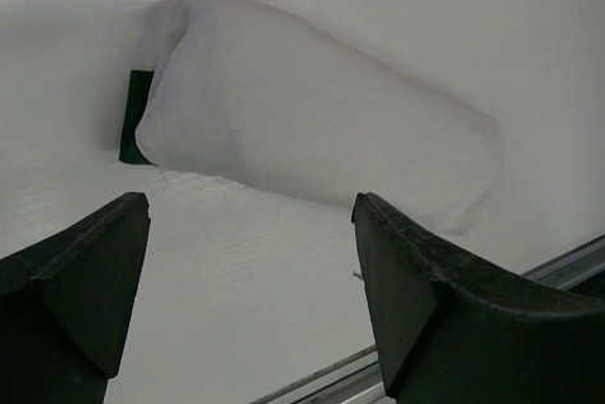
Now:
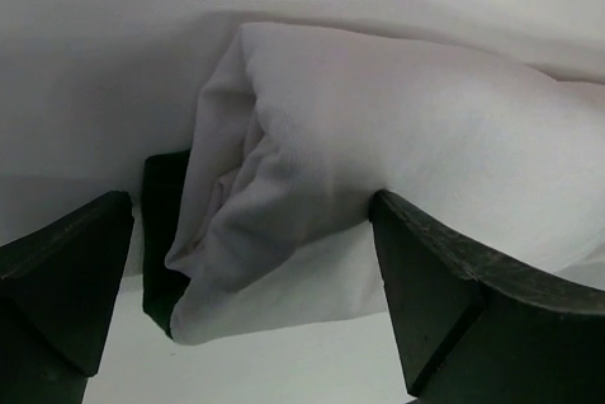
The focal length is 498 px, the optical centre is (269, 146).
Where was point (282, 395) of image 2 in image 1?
[230, 349]
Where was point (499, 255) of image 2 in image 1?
on the gripper
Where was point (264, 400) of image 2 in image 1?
[216, 354]
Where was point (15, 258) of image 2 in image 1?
on the gripper
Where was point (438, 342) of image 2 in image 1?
on the gripper
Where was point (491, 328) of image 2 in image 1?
on the gripper
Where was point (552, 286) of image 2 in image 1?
on the gripper
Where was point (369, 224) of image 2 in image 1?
on the gripper
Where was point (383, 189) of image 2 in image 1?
on the gripper
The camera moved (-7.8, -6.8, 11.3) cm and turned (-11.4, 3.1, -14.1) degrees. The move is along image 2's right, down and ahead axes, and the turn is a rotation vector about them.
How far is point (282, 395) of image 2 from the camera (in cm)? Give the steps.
In image 1: (230, 349)
Lens distortion: small
Without the rotation = (230, 349) rotated by (11.4, -3.1, 14.1) degrees = (172, 225)
Disparity in y = 225 - 395 = -170 px
Pixels from centre = 225 - 146 = 79 px
Depth = (focal length * move down - pixels from centre * move ahead) / disparity = (498 * (-6.8) - 79 * 11.3) / (-170) = (-3386.4 - 892.7) / (-170) = -4279.1 / (-170) = 25.2 cm
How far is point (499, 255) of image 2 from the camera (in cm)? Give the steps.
In image 1: it moves with the camera, so can't triangulate
Depth ≈ 9.3 cm
